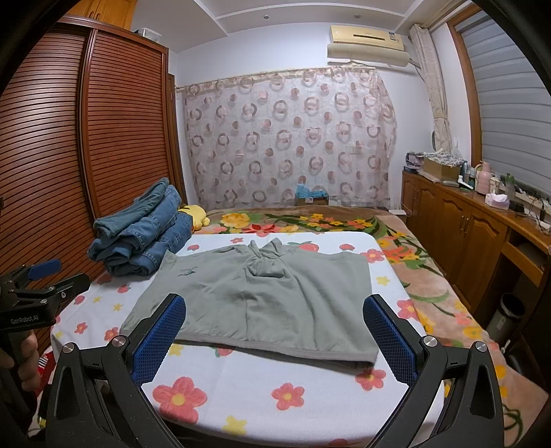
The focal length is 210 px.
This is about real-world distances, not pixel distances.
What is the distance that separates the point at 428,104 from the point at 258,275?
257.0 cm

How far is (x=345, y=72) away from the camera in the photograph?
5.414ft

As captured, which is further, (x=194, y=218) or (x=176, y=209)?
(x=194, y=218)

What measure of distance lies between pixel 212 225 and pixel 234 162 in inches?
44.65

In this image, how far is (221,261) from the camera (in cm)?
44.6

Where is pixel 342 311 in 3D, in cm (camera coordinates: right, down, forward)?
(9.3, 10.3, 27.5)

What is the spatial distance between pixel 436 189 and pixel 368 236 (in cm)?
140.2

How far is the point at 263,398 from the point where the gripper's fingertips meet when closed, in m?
0.147

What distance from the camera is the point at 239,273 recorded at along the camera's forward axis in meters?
0.393

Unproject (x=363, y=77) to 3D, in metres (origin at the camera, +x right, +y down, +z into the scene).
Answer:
(0.908, -1.628, 1.629)

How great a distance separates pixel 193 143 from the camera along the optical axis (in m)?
2.238

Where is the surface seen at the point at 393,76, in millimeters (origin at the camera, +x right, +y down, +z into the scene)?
(1251, -1683, 1546)

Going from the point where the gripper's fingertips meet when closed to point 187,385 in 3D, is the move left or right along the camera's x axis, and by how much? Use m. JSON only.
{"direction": "left", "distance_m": 0.104}

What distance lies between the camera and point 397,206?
6.842ft

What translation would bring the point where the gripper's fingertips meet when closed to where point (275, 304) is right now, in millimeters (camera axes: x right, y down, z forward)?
(0, 64, 180)

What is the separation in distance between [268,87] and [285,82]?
18.9 cm

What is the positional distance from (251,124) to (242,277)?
209.5 centimetres

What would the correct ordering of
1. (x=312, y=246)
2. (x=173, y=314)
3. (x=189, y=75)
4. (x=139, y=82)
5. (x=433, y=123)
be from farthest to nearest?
(x=189, y=75) > (x=433, y=123) > (x=139, y=82) > (x=312, y=246) > (x=173, y=314)

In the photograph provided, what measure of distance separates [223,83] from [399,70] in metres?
1.957

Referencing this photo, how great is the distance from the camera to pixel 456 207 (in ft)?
3.584

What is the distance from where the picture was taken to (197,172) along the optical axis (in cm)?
237.9

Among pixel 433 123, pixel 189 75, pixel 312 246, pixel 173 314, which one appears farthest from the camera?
pixel 189 75

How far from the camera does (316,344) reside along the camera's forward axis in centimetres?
23.6

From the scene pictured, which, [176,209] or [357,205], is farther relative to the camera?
[357,205]

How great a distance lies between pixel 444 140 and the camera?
1410 millimetres

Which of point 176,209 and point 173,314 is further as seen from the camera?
point 176,209

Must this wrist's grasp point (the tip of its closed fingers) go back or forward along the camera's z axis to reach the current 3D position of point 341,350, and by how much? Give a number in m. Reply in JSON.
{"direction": "forward", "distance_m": 0.089}
